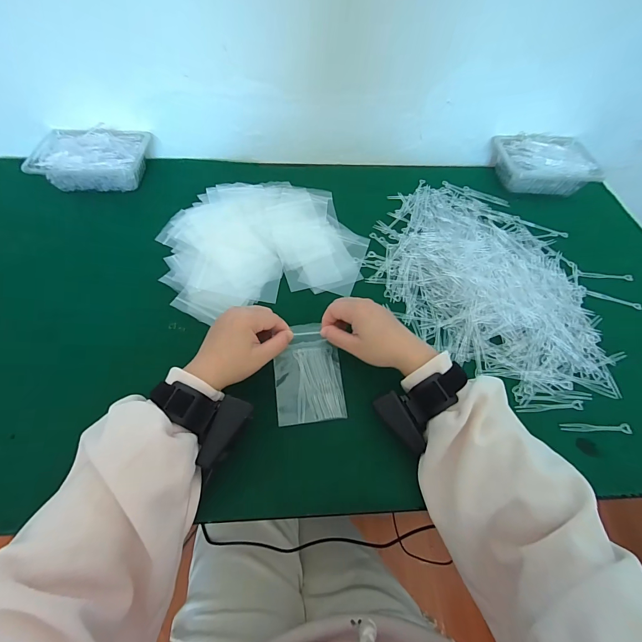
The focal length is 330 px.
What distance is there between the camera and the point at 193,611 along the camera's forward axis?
0.416m

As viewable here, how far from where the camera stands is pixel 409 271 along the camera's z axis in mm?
499

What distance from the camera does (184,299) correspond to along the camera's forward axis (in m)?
0.449

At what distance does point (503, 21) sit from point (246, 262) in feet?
2.272

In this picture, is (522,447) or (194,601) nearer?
(522,447)

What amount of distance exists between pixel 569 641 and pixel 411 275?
397 millimetres

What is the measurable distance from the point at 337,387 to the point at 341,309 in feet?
0.312

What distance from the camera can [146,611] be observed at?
29.4 centimetres

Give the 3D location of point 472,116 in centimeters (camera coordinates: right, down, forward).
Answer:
(29.6, -39.9, 63.7)

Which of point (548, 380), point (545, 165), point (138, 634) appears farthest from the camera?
point (545, 165)

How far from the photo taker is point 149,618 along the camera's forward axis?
0.971ft

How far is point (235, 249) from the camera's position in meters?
0.482

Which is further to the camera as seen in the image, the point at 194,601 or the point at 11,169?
the point at 11,169

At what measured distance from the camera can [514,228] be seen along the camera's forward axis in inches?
22.59

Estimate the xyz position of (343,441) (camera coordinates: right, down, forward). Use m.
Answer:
(0.026, 0.141, 0.381)

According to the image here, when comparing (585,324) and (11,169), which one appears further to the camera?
(11,169)

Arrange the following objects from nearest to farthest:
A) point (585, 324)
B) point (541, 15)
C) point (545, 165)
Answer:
point (585, 324) < point (545, 165) < point (541, 15)

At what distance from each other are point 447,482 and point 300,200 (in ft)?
1.490

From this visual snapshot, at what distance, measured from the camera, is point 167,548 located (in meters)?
0.288

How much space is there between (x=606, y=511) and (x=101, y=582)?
1.484m

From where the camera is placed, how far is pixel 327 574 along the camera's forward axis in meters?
0.467

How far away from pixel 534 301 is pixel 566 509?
271 millimetres

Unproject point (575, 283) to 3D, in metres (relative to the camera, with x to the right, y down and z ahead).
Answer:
(0.393, -0.059, 0.503)
